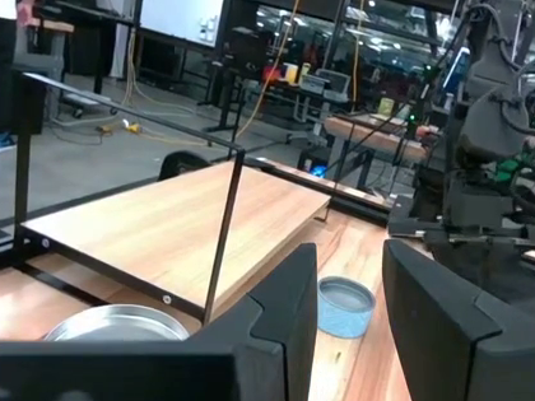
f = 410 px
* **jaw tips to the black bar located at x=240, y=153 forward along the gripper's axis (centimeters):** 18.9
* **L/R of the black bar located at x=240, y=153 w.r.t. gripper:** left
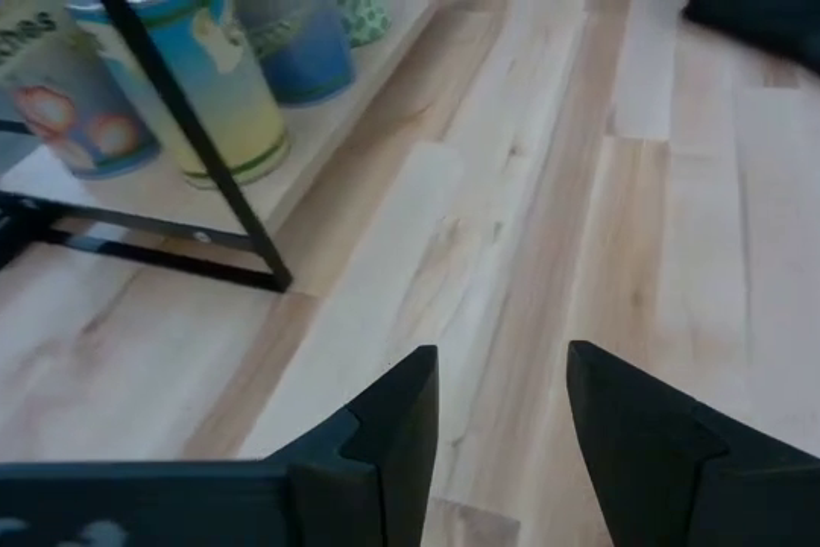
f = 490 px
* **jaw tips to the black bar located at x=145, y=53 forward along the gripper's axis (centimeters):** 9.5
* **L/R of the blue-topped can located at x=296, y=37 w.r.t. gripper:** left
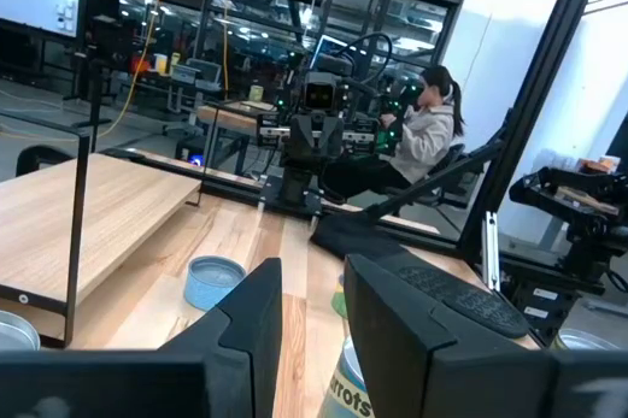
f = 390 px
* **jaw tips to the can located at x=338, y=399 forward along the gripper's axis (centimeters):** 8.1
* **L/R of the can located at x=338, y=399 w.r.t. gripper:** right
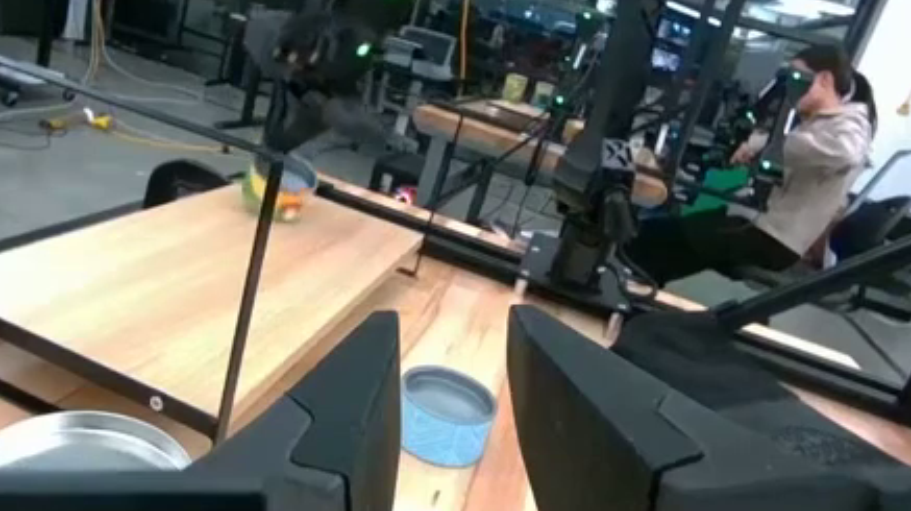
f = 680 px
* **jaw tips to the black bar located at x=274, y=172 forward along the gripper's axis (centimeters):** 18.8
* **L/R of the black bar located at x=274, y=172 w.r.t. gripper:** left
